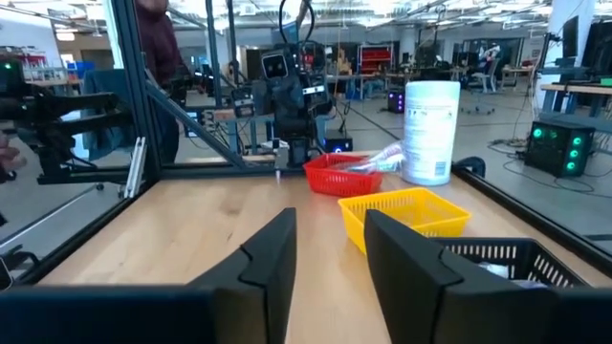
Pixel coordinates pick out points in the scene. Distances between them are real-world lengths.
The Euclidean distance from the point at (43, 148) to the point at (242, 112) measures 19.7 in.
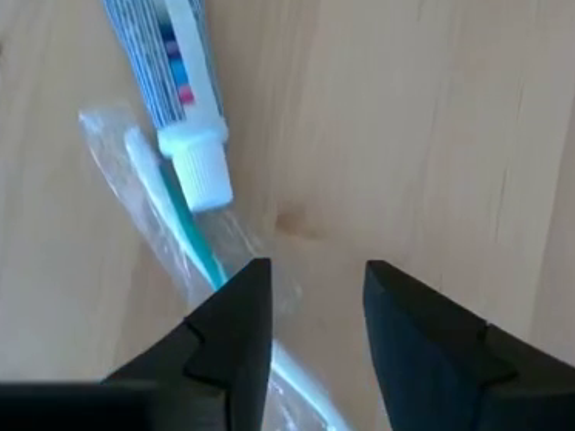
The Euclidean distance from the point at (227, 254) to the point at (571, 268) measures 4.8 in.
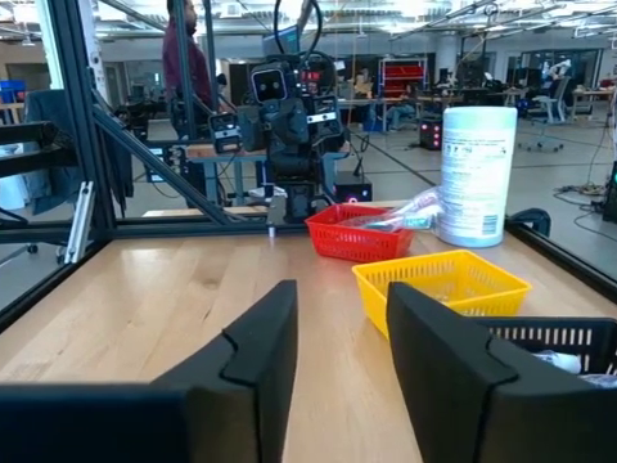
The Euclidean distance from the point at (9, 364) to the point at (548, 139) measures 222.7 in.
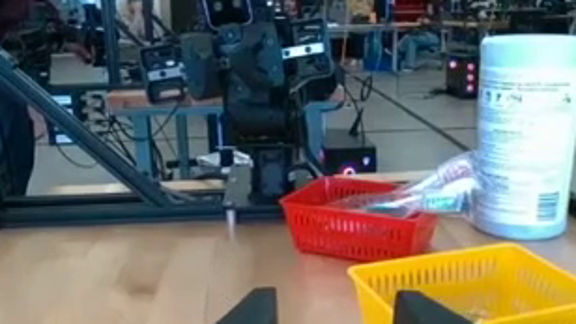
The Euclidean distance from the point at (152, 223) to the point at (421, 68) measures 178.2 in.
